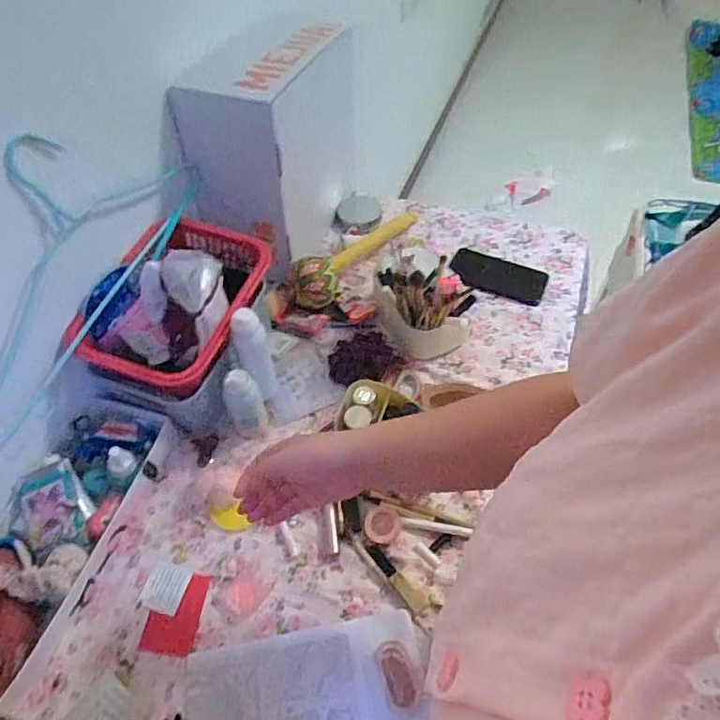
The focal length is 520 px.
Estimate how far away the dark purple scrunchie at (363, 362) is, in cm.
76.3
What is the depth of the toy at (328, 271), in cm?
88.7
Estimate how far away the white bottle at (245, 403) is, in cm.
66.6
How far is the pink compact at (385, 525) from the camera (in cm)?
62.4
